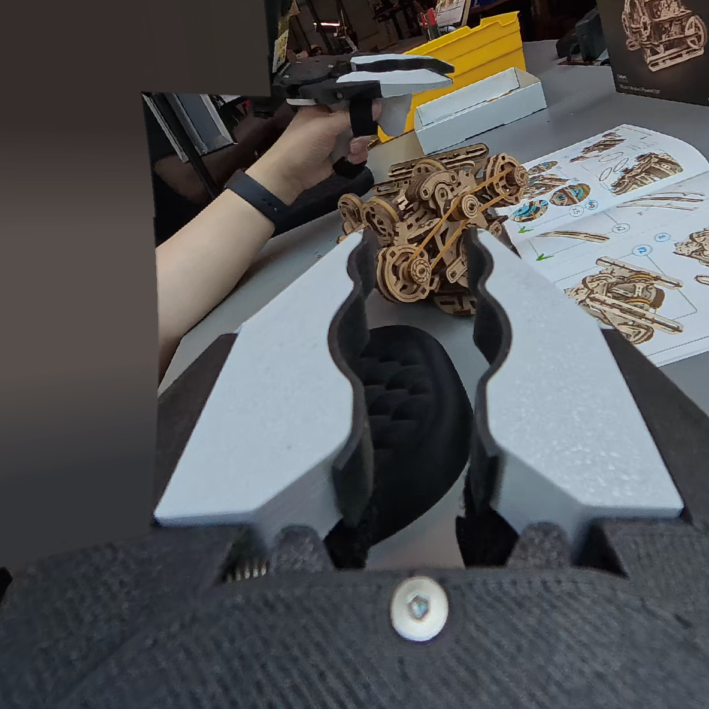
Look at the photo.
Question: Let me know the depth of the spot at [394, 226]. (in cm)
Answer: 24.8

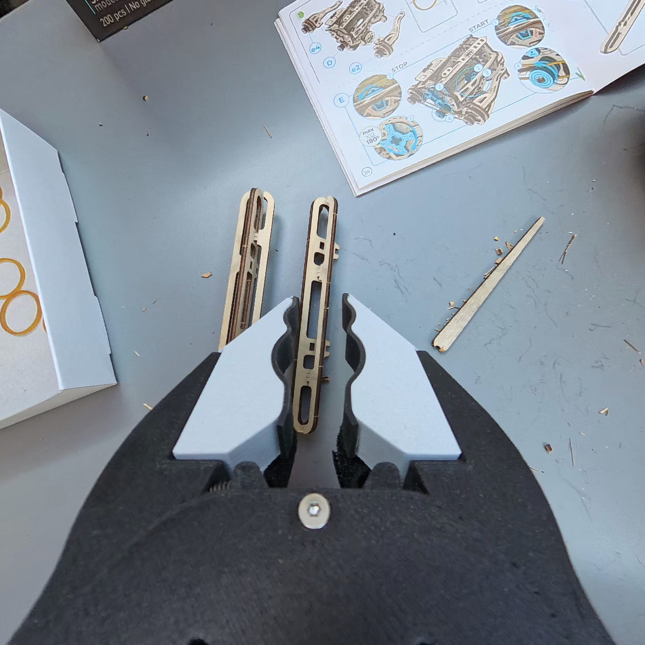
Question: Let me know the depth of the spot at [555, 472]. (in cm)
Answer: 13.9

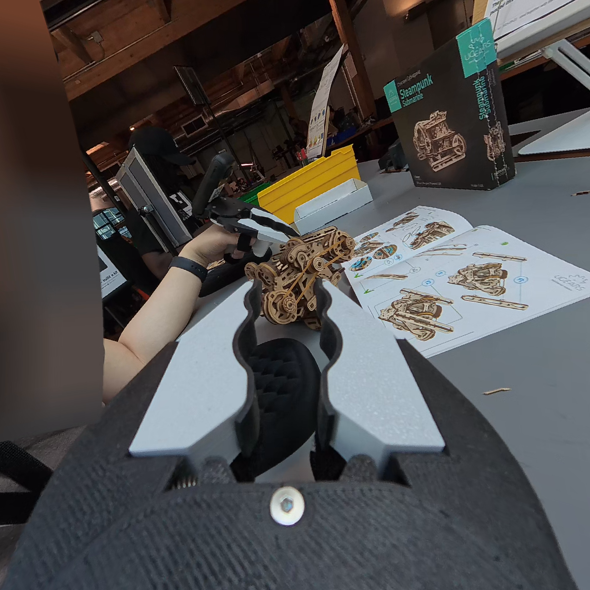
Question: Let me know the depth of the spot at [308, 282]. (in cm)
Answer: 26.0

